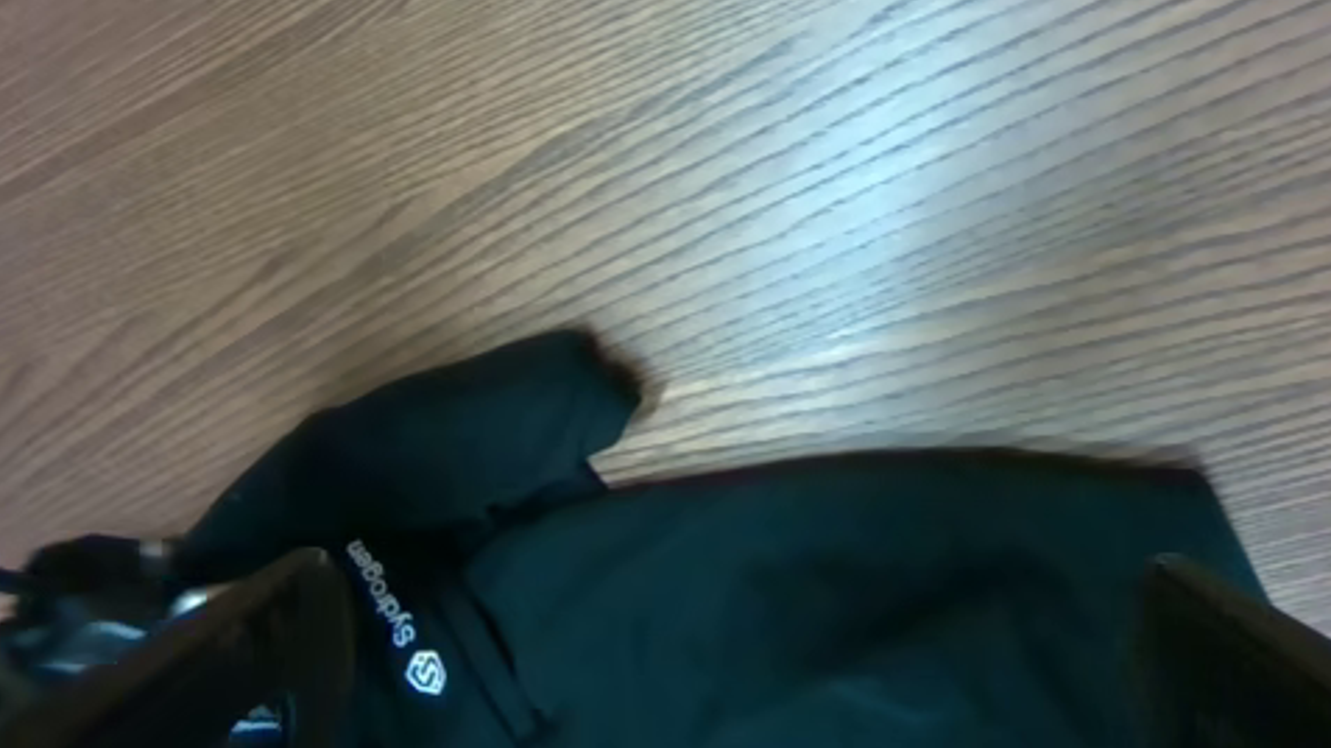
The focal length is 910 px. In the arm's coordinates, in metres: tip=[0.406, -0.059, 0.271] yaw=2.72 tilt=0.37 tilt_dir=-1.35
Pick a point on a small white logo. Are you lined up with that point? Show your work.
Small white logo: at (422, 668)
Where the gripper would land: (897, 268)
Error right in the image ≈ -0.200 m
Error up in the image ≈ -0.182 m
Image right, in the arm's axes = (cos(yaw), sin(yaw)) = (cos(2.72), sin(2.72)) = (-0.912, 0.409)
Image up, in the arm's axes = (-sin(yaw), cos(yaw)) = (-0.409, -0.912)
Move = error right × image right + error up × image up = -0.200 × (-0.912, 0.409) + (-0.182) × (-0.409, -0.912) = (0.257, 0.084) m
Goal = tip + move = (0.406, -0.059) + (0.257, 0.084) = (0.663, 0.025) m
Distance to move = √(0.257² + 0.084²) = 0.270 m
Lined up (within 0.02 m)? 0.270 ≥ 0.02, so no
